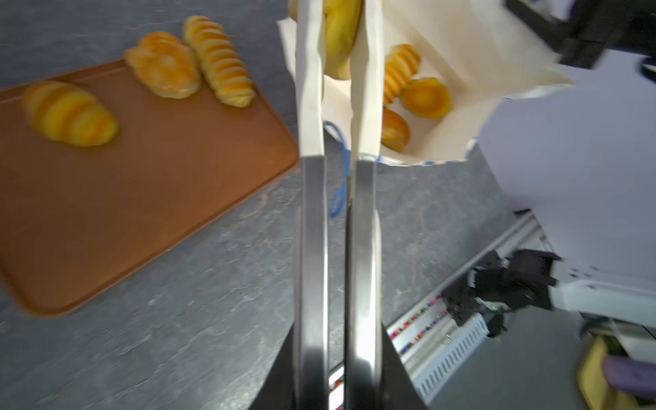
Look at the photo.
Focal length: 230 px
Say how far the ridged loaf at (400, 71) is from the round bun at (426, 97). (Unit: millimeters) 69 millimetres
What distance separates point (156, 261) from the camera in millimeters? 306 millimetres
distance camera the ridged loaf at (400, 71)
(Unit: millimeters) 441 millimetres
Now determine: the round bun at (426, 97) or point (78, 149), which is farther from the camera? The round bun at (426, 97)
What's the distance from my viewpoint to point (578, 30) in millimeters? 196 millimetres
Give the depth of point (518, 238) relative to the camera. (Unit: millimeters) 599 millimetres
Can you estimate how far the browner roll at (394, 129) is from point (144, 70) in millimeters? 397 millimetres
